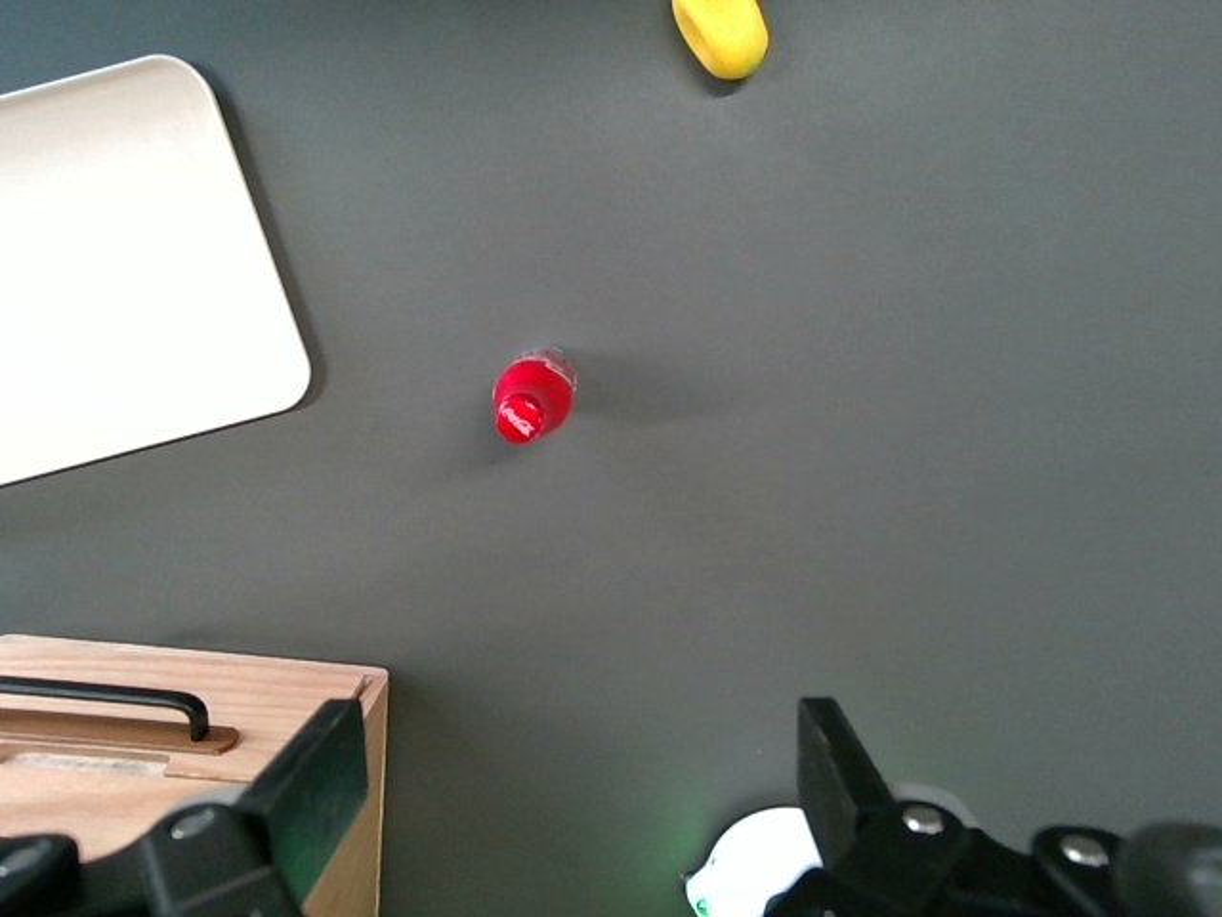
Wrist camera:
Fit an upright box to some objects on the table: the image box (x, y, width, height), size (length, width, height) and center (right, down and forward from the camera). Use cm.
red bottle: [493, 350, 84, 95]; [4.8, 4.3, 15.0]; [-5.0, -5.0, 51.5] cm

